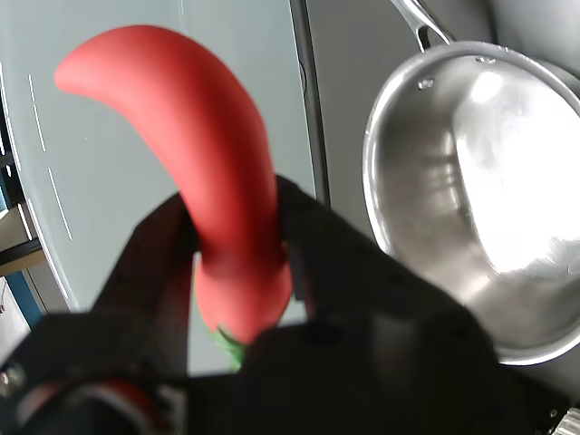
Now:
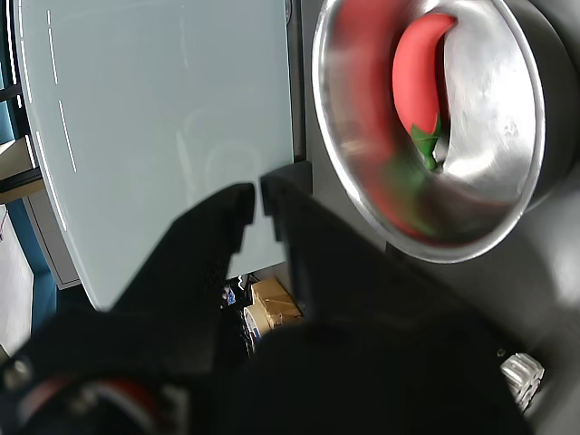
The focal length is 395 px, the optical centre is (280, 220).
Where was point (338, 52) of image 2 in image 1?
[387, 146]
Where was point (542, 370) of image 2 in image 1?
out of view
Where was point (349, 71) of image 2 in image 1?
[398, 165]
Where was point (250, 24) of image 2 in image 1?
[264, 99]
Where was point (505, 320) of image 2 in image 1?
[553, 381]
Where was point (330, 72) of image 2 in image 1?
[380, 170]
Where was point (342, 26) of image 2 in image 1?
[391, 118]
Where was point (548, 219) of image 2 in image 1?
out of view
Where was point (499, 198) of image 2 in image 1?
[551, 280]
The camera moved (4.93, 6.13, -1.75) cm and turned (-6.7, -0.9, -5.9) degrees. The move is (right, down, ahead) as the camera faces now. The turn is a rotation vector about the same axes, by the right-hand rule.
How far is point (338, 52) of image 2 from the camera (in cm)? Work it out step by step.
Same point in image 1: (387, 146)
Lens distortion: too large to triangulate
Depth by eye ≈ 31.5 cm
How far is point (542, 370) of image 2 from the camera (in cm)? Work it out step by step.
Same point in image 1: out of view, so can't triangulate
Depth by eye ≈ 25.6 cm
